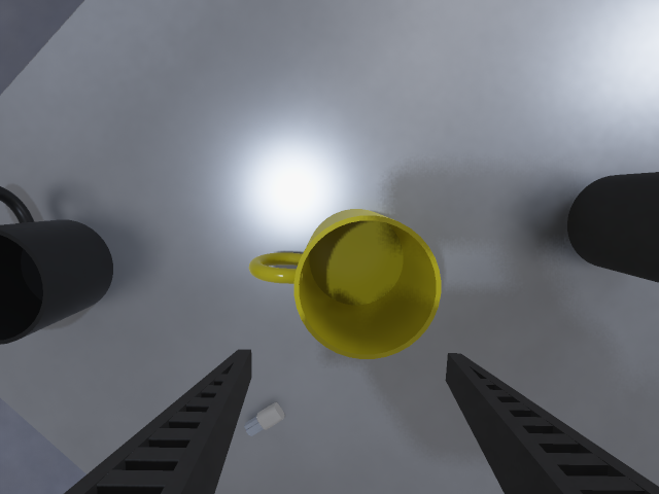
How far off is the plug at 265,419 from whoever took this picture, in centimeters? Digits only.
35.6
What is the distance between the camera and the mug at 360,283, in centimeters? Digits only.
34.8
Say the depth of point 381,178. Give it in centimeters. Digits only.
34.0
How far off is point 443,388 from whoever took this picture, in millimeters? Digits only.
364
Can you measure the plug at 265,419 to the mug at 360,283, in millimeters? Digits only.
150
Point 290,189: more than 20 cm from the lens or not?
yes
